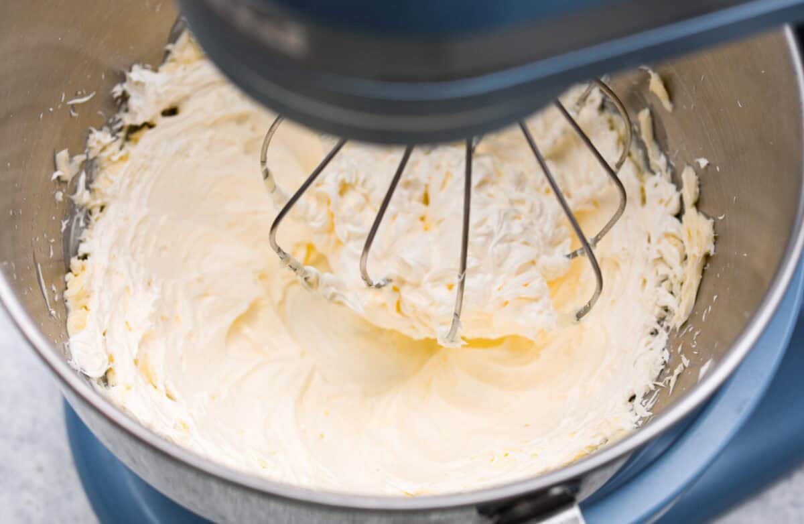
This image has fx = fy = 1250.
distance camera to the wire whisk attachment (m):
0.334
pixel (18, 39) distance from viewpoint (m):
0.368
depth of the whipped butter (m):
0.405
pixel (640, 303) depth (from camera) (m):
0.396
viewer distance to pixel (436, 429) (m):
0.386
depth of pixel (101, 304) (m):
0.389
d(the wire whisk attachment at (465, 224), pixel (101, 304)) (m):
0.125
